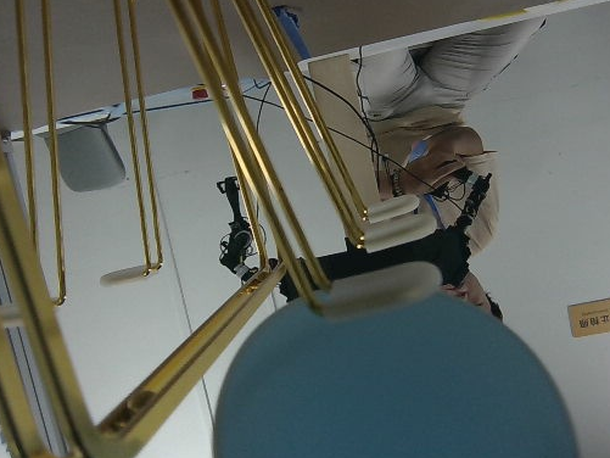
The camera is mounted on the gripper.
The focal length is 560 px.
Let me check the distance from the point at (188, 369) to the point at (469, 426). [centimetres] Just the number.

8.5

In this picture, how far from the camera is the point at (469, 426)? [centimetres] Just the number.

16.9

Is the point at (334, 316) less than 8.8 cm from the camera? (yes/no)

No.

